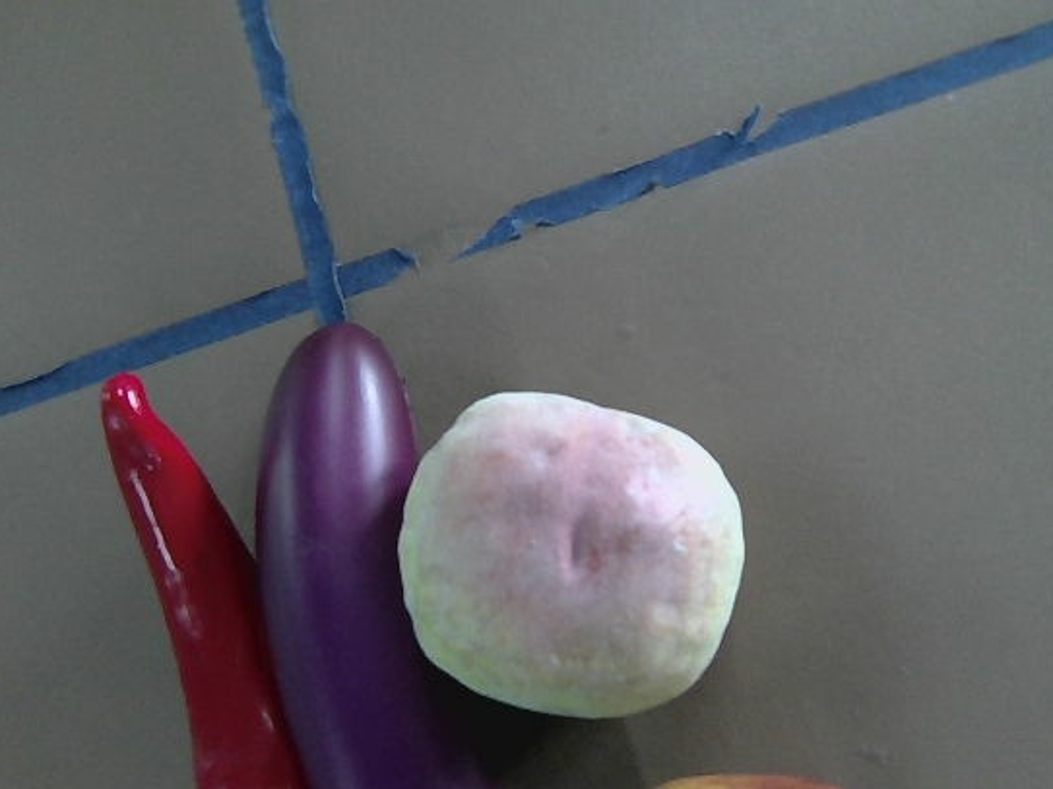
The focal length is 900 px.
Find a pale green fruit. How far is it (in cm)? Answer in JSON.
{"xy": [571, 553], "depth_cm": 18.1}
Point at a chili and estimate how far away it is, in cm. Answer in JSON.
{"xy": [212, 660], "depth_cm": 23.1}
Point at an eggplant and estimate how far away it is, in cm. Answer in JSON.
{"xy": [355, 640], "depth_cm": 21.3}
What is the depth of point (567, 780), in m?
0.236
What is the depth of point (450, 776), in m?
0.213
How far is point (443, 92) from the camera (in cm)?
27.0
